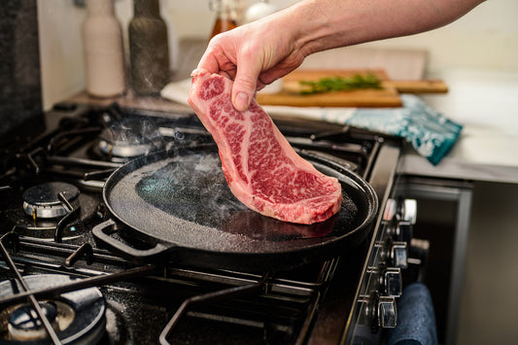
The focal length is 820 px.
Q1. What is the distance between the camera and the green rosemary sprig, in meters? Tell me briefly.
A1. Roughly 1.38 m.

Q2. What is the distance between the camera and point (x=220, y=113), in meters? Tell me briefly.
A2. 1.00 m from the camera.

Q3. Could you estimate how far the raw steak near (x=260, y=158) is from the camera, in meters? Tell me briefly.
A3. Close to 1.02 m.

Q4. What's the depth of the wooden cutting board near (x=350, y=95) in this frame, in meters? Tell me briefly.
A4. I'd say 1.34 m.

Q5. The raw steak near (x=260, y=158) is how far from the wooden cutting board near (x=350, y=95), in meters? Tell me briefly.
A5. That's roughly 0.37 m.

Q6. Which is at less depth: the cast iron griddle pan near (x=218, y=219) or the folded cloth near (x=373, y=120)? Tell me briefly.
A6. I'd say the cast iron griddle pan.

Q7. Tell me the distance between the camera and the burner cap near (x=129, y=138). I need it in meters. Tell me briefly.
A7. The camera is 1.17 m from the burner cap near (x=129, y=138).

